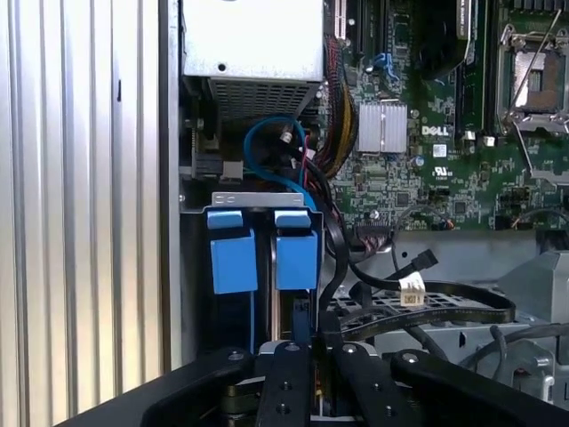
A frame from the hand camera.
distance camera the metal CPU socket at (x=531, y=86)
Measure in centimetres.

32.8

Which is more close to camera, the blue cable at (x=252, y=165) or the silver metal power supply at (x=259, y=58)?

silver metal power supply

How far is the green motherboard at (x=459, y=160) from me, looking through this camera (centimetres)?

32.5

